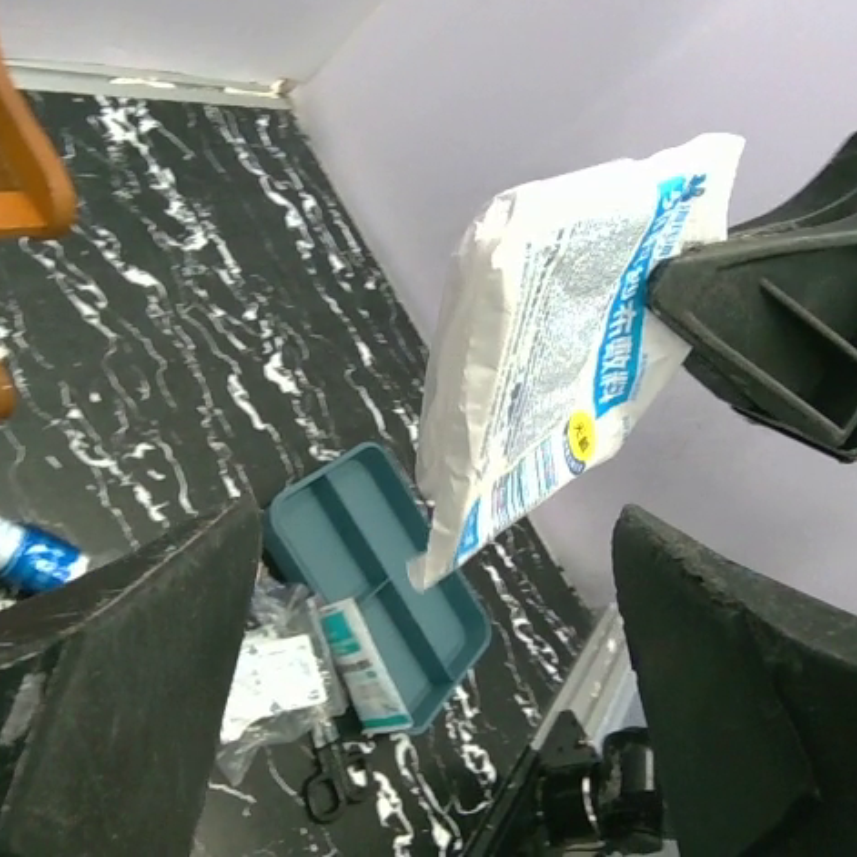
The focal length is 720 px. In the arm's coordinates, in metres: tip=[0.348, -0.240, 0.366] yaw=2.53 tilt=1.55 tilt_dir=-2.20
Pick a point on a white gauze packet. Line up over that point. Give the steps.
White gauze packet: pixel (552, 355)
Where the gripper would land: (431, 516)
Offset right in the picture ≈ 0.008 m
Offset up in the picture ≈ 0.032 m
Picture right, in the arm's axes = (cos(yaw), sin(yaw)) = (cos(2.53), sin(2.53)) = (-0.819, 0.574)
Picture up, in the arm's axes = (-sin(yaw), cos(yaw)) = (-0.574, -0.819)
Move = offset right * picture right + offset up * picture up = 0.008 * (-0.819, 0.574) + 0.032 * (-0.574, -0.819) = (-0.025, -0.022) m
Goal = tip + move = (0.348, -0.240) + (-0.025, -0.022) = (0.323, -0.262) m
Length of the move = sqrt((-0.025)^2 + (-0.022)^2) = 0.033 m
Already lined up (within 0.02 m)? 0.033 >= 0.02, so no
